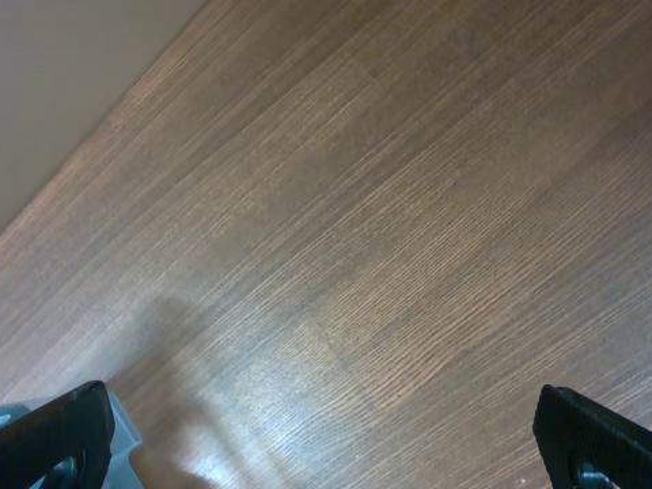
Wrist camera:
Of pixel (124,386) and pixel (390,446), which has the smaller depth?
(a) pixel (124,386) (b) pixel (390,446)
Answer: b
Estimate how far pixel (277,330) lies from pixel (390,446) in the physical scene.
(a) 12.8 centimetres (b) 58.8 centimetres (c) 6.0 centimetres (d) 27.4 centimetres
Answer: a
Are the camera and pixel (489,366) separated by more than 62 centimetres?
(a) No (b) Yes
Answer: a
